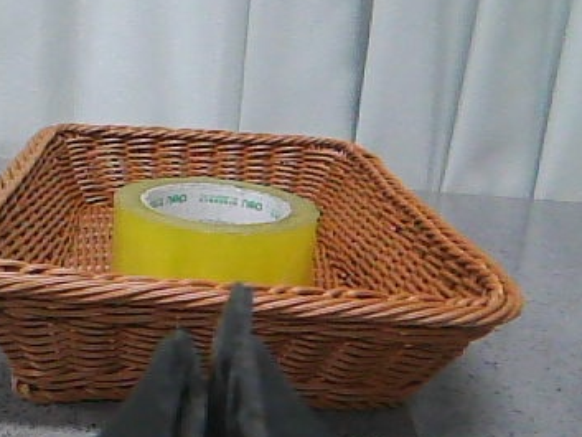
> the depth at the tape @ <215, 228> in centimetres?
38.7
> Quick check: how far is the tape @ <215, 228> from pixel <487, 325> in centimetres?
13.4
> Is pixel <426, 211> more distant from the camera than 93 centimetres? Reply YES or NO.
NO
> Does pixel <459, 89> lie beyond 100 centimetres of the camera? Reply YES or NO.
NO
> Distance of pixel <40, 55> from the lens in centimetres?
74.4
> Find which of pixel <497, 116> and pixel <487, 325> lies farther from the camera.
pixel <497, 116>
